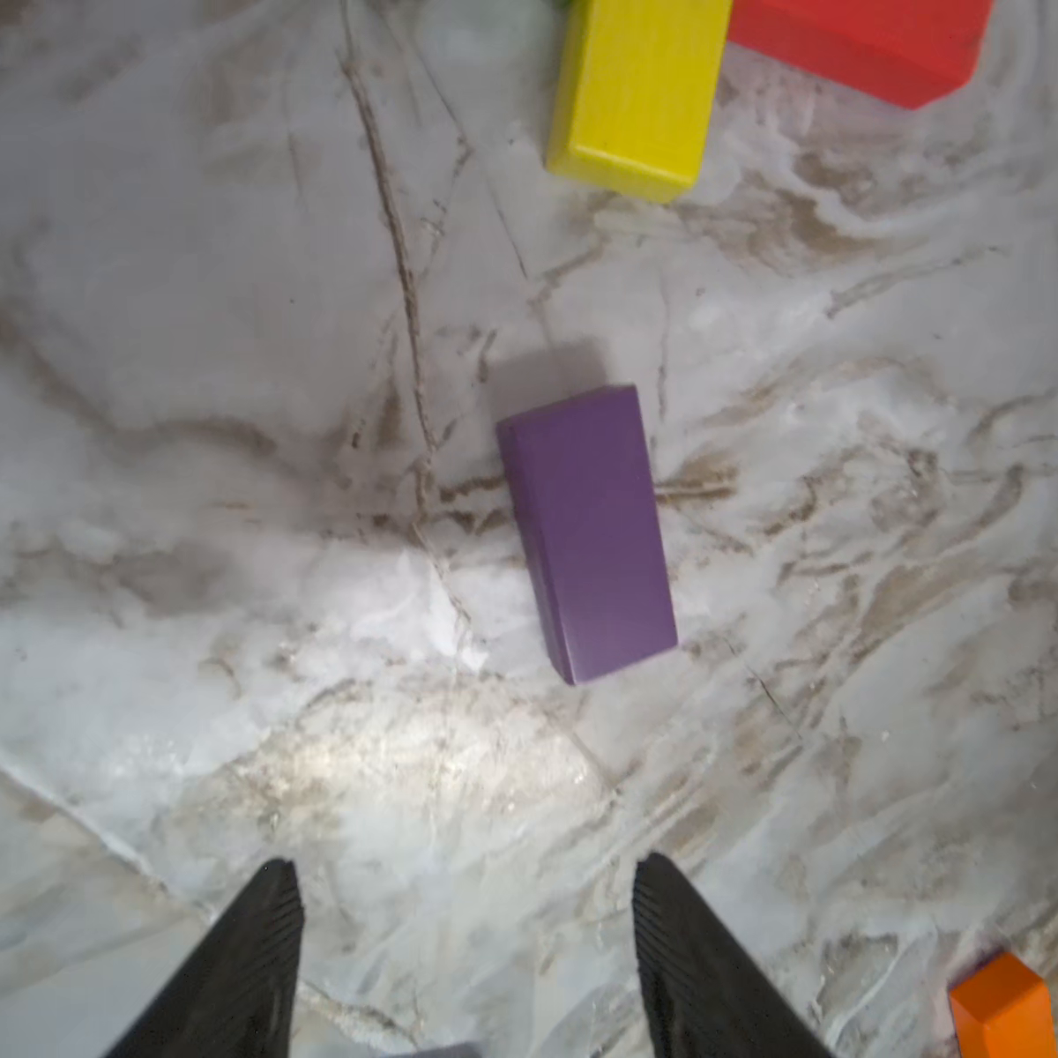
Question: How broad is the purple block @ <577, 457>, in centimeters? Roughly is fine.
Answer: 3 centimeters

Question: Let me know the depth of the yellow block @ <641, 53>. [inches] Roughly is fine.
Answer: 4 inches

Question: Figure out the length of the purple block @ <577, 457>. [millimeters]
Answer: 60 millimeters

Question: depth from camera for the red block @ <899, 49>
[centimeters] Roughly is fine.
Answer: 12 centimeters

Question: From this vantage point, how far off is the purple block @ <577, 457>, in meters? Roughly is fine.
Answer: 0.13 meters

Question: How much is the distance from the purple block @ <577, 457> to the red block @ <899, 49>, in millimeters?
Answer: 104 millimeters

